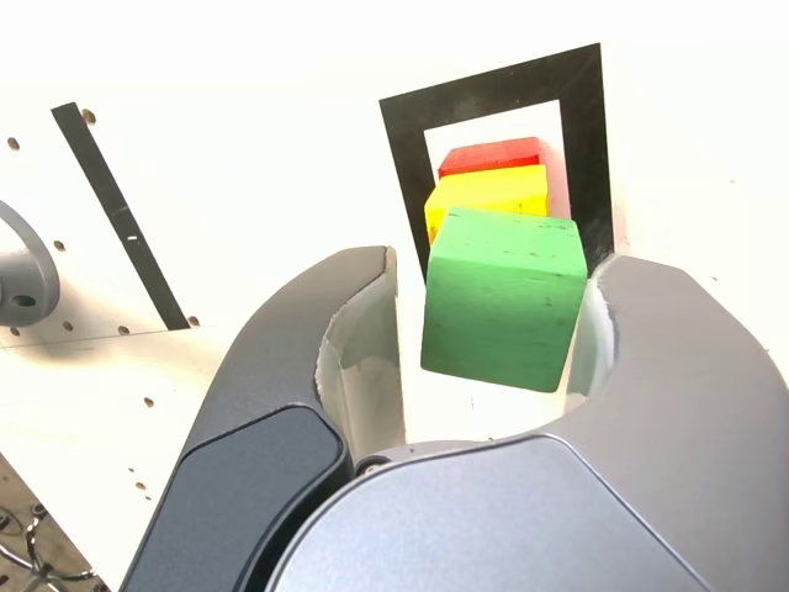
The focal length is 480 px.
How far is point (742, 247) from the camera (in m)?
0.219
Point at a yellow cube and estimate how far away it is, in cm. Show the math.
Location: (515, 190)
Edge pixels: (425, 213), (546, 183)
Apparent span = sqrt((546 - 425)^2 + (213 - 183)^2) = 125 px
Actual span ≈ 4.2 cm
Distance from the camera = focal length * actual span / apparent span = 480 * 4.2 / 125 = 16.1 cm
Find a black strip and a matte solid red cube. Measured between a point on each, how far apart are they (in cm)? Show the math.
Black strip: at (69, 120), depth ≈ 27.4 cm
Matte solid red cube: at (511, 153), depth ≈ 19.7 cm
Difference in the image plane ≈ 23.8 cm
Depth difference = 27.4 - 19.7 = 7.7 cm
Distance = sqrt(difference in the image plane^2 + depth difference^2) = sqrt(23.8^2 + 7.7^2) = 25.0 cm
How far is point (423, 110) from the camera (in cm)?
22.5
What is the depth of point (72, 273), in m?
0.331
